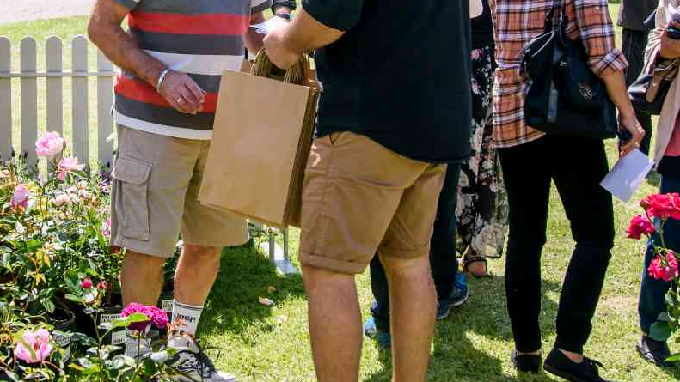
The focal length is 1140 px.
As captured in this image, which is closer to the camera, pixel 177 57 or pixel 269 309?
pixel 177 57

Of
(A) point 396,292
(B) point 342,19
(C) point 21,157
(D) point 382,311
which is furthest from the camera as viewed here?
(C) point 21,157

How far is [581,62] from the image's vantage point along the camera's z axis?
4177 mm

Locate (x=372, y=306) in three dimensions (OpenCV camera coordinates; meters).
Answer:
(0.13, 0.50, 5.07)

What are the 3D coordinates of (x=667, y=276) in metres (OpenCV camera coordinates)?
(1.04, 0.27, 3.92)

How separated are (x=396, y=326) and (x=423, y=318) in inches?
3.7

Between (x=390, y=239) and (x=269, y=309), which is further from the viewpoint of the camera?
(x=269, y=309)

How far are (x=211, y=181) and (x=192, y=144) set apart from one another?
392 millimetres

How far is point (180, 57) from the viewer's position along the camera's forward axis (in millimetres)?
3968

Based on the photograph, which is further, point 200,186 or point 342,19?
point 200,186

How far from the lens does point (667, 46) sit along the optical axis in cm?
450

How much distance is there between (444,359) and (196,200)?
1.30 metres

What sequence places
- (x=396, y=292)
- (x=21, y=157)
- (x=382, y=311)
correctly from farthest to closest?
(x=21, y=157) → (x=382, y=311) → (x=396, y=292)

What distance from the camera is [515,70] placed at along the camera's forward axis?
14.0 feet

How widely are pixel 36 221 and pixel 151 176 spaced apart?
27.4 inches

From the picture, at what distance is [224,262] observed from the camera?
18.9 feet

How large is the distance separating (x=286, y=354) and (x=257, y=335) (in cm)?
22

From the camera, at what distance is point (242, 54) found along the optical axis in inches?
164

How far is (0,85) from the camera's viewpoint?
21.1ft

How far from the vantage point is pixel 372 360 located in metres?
4.79

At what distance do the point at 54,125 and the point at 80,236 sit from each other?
3575mm

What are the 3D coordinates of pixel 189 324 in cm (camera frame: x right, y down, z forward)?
(-55, 49, 419)

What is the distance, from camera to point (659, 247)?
4121mm
